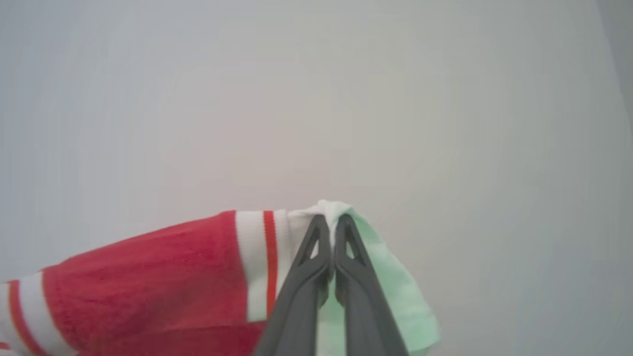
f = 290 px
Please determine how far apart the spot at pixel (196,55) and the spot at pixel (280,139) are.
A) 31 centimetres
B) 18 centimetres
B

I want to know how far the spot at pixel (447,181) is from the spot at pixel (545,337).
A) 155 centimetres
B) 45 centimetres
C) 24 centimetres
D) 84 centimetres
C

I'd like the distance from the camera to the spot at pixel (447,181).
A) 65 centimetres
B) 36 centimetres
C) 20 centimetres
B

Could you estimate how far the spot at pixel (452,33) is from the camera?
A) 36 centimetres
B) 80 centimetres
A

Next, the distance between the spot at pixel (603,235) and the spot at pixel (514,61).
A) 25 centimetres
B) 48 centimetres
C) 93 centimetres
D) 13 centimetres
A

